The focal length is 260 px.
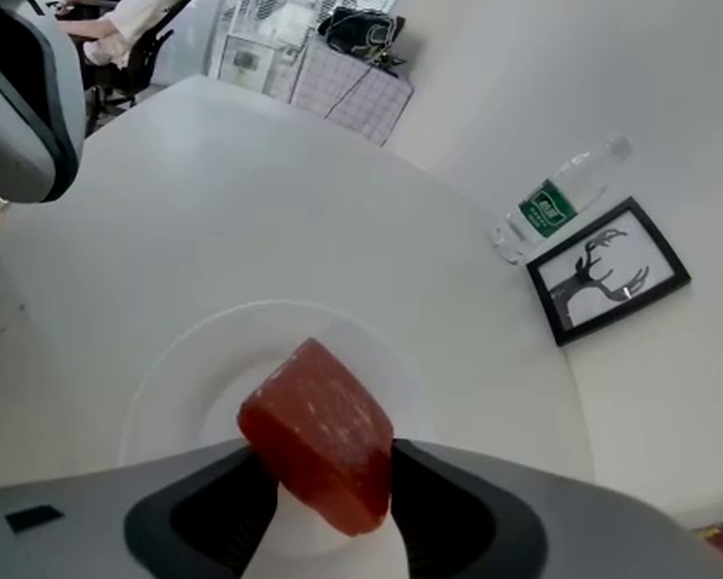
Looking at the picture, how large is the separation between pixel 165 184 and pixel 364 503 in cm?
21.8

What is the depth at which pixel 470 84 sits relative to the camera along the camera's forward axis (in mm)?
792

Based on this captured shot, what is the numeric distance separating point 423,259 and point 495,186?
0.468m

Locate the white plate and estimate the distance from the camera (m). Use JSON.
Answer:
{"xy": [156, 382], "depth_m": 0.083}

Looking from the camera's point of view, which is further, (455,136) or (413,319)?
(455,136)

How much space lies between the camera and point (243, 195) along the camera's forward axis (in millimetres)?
182

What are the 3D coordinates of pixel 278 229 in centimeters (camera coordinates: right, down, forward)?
(-5.9, -4.3, 18.0)

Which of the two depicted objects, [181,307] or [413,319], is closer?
[181,307]

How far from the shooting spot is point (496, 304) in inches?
11.29

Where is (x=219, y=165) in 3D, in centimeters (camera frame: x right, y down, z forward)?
(-11.3, -10.4, 18.7)

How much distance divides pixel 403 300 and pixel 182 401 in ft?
0.532

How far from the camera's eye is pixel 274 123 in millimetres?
269

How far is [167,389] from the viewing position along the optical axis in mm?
85

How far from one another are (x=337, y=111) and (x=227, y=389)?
1643 mm

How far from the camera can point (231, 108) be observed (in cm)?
25.0

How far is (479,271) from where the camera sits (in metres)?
0.309

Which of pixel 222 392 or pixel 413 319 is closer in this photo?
pixel 222 392

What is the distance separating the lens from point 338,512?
7.4 cm
